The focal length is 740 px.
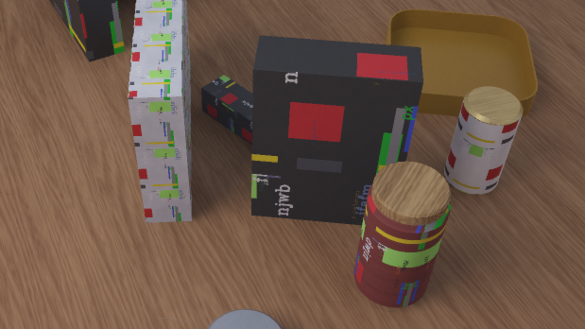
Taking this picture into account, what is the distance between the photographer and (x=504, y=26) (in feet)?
3.714

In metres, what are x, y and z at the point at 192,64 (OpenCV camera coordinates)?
(-0.146, -0.145, 1.067)

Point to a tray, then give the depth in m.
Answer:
(465, 56), 1.105 m

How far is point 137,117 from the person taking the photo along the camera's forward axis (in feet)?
2.414

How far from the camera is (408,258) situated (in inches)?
28.34

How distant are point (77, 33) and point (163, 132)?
1.278ft

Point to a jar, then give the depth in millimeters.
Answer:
[402,233], 695 millimeters

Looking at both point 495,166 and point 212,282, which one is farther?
point 495,166

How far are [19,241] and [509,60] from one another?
0.729m

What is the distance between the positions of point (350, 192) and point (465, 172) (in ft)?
0.503

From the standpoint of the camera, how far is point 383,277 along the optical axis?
2.455ft

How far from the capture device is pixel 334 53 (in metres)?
0.737

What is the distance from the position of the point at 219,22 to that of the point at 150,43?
378mm

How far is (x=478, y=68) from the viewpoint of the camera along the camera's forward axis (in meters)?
1.085

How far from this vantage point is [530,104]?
100.7 cm

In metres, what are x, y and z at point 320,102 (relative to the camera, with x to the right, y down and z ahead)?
(0.028, -0.062, 0.738)

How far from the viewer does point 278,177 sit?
2.683 feet

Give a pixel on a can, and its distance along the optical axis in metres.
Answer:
[482,139], 0.841 metres
